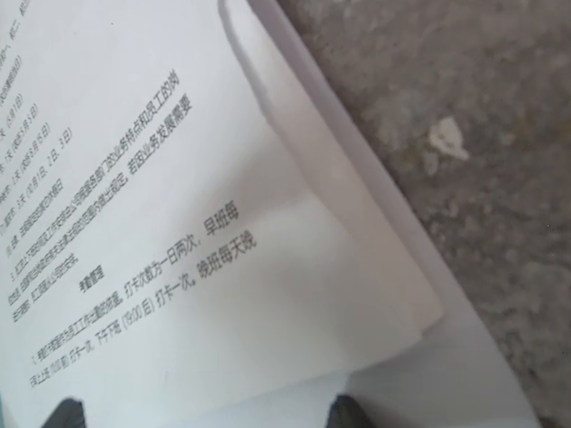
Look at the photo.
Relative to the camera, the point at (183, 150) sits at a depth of 12cm.
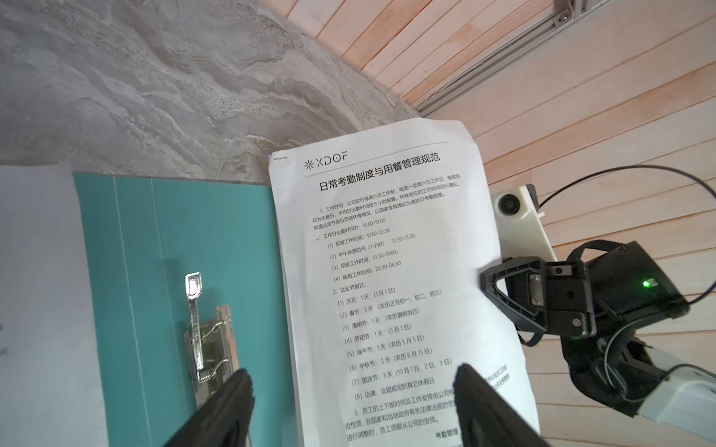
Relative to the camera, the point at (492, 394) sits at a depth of 8cm.
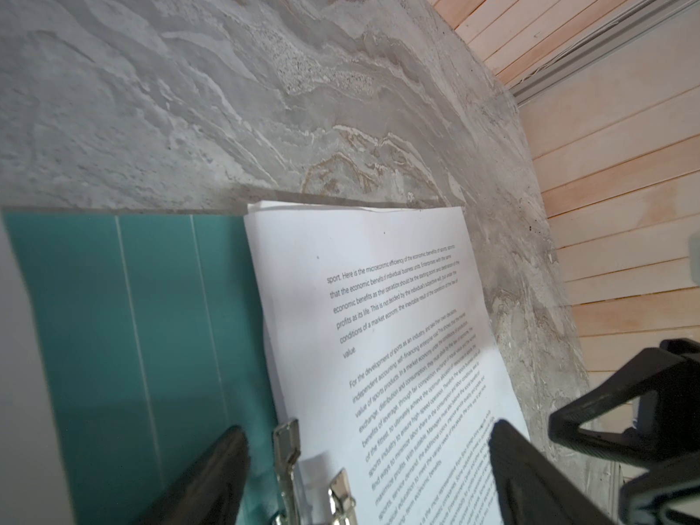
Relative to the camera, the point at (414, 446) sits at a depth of 16cm.
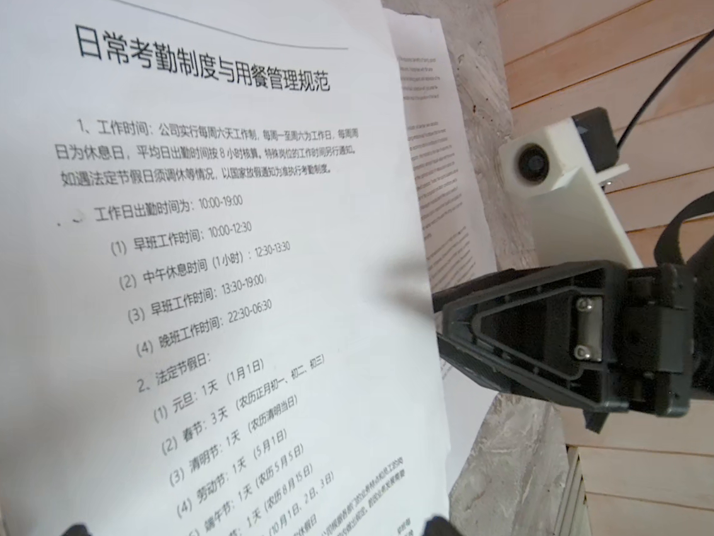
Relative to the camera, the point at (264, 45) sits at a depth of 19cm.
